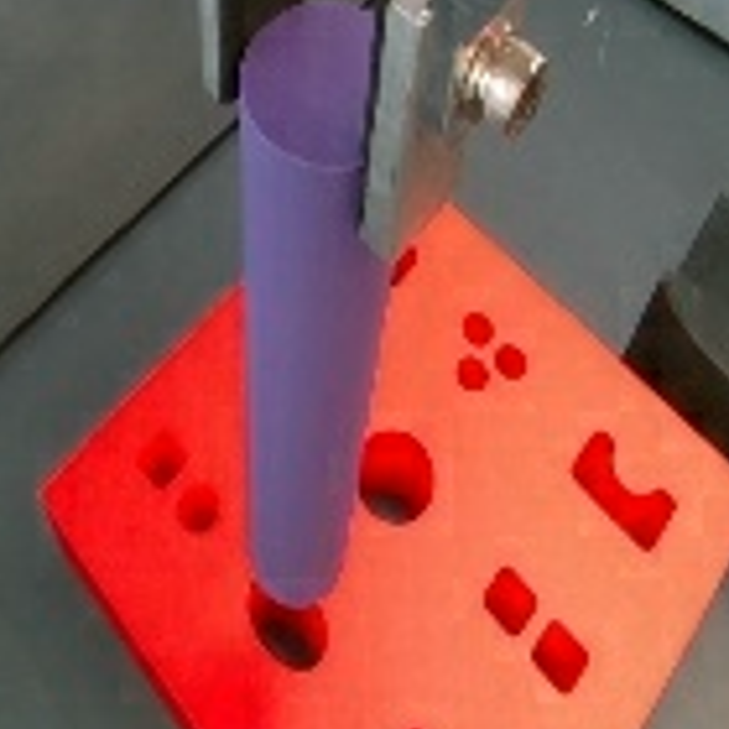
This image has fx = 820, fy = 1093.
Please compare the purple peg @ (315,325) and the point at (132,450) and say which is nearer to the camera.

purple peg @ (315,325)

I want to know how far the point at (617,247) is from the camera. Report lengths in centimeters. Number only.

49.7

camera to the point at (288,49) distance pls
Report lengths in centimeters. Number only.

15.1

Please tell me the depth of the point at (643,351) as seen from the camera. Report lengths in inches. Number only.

16.8

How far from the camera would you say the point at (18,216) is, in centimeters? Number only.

42.3

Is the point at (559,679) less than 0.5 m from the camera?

yes

